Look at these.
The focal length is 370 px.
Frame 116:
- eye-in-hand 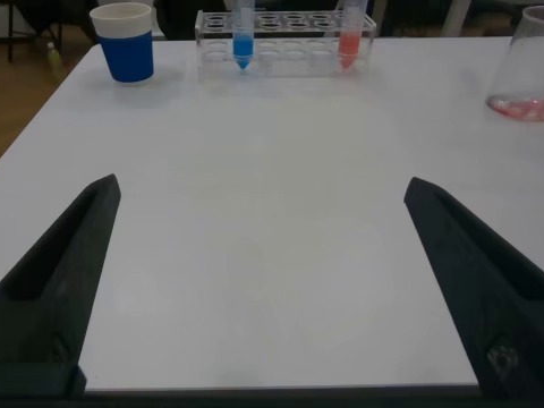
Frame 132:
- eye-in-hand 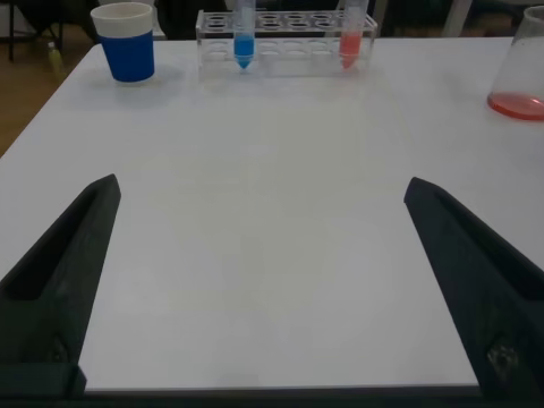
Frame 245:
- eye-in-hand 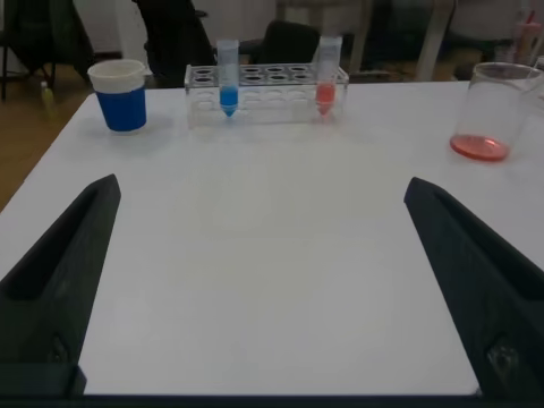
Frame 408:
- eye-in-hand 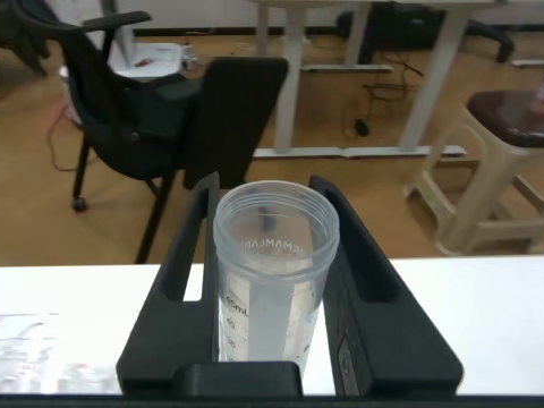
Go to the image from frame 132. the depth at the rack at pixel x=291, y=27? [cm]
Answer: Approx. 50.5 centimetres.
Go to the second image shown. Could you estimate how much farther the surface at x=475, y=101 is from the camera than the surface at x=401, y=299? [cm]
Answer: Approx. 22.9 centimetres.
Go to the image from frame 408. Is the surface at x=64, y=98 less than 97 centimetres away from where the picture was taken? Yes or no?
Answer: No.
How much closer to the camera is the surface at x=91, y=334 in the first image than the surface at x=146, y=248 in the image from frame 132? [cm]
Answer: 5.4 centimetres.
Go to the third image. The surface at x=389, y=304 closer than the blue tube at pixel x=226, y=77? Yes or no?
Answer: Yes.
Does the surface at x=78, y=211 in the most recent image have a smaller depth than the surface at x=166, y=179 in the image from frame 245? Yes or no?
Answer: No.
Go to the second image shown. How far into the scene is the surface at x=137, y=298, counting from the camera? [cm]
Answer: Approx. 24.8 centimetres.
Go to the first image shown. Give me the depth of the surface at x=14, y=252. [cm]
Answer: Approx. 26.9 centimetres.
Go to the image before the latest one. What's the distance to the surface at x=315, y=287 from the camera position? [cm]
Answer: Approx. 32.5 centimetres.
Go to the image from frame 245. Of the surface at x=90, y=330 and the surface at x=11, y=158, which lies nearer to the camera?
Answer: The surface at x=90, y=330.
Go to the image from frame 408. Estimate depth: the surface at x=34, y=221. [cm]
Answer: Approx. 130.9 centimetres.
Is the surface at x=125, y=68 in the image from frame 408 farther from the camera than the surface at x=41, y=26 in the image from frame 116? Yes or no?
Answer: No.
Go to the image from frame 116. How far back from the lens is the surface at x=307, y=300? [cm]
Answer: Approx. 25.8 centimetres.
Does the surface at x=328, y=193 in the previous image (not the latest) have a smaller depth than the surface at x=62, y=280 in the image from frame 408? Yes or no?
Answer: No.
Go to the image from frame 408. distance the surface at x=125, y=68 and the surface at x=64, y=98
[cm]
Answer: Approx. 57.9 centimetres.
